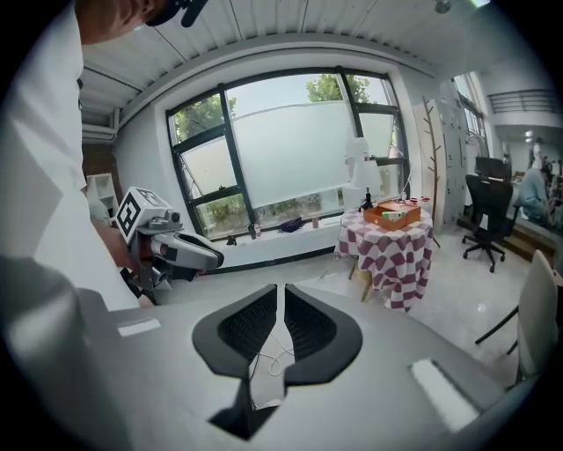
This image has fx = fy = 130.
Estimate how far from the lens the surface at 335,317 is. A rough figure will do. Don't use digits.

six centimetres

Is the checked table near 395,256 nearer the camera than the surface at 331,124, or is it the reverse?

the checked table near 395,256

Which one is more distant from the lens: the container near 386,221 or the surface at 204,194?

the surface at 204,194

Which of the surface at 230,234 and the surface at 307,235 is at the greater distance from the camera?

the surface at 230,234

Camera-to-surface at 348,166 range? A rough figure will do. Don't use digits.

one hundred nineteen centimetres

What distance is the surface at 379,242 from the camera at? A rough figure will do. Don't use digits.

fifty-eight centimetres

